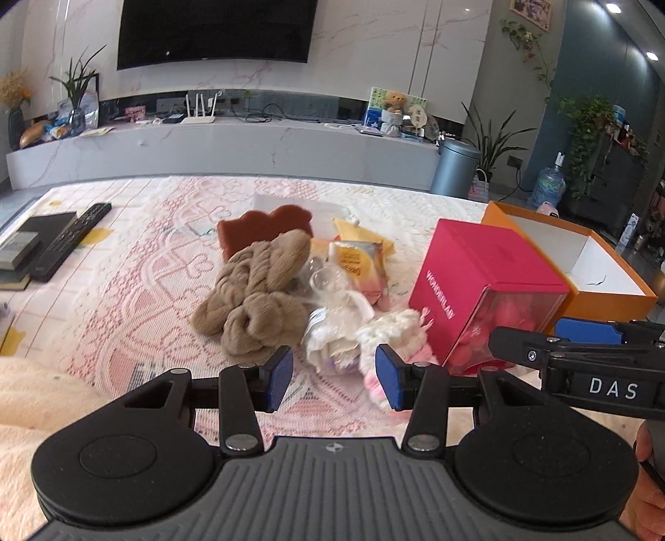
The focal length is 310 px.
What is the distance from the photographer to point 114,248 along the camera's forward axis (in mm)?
349

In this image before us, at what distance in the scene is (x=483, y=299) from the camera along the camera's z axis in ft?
0.714

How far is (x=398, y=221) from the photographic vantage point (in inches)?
20.49

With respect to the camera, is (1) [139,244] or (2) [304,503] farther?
(1) [139,244]

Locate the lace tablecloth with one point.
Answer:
(137,266)

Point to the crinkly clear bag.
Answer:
(333, 329)

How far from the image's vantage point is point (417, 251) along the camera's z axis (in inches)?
17.69

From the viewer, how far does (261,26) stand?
1218 millimetres

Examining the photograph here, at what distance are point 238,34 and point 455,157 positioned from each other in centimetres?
144.0

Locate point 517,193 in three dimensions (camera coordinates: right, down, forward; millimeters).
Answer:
(1567, -754, 2159)

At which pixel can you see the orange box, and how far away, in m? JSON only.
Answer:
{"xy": [582, 266], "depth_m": 0.458}

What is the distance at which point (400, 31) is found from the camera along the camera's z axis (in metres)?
1.377

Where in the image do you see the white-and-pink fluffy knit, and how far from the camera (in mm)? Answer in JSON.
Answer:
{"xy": [393, 333], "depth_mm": 227}

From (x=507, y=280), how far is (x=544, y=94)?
2.581 m

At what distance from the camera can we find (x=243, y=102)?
159.9cm

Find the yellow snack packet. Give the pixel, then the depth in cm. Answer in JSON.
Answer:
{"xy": [358, 262], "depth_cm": 33.3}

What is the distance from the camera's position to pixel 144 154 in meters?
1.466

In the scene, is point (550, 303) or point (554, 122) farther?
point (554, 122)

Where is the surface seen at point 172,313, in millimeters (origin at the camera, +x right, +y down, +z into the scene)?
(-167, 32, 284)

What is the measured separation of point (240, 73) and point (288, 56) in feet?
1.072

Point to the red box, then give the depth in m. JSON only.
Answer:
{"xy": [482, 283], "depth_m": 0.219}

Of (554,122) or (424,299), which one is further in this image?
(554,122)

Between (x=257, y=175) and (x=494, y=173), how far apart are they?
70.94 inches
